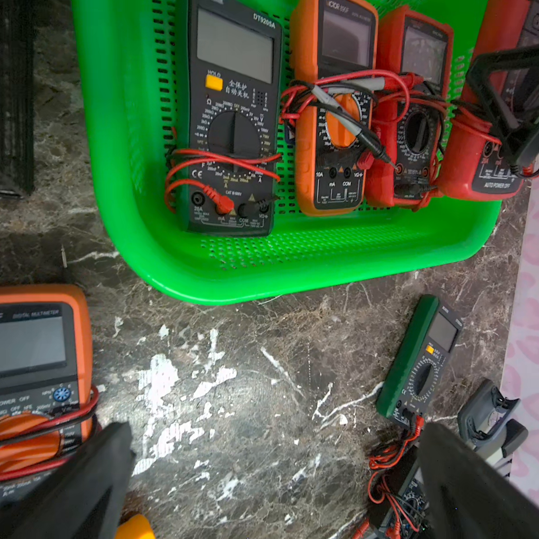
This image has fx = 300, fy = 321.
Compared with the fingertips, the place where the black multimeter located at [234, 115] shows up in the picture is higher.
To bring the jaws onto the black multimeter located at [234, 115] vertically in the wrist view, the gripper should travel 8.1 cm up.
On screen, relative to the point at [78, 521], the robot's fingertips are higher.
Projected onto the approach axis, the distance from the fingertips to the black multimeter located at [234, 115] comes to 19.1 cm.
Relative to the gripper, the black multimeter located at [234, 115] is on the left.
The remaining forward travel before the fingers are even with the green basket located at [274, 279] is 11.2 cm.
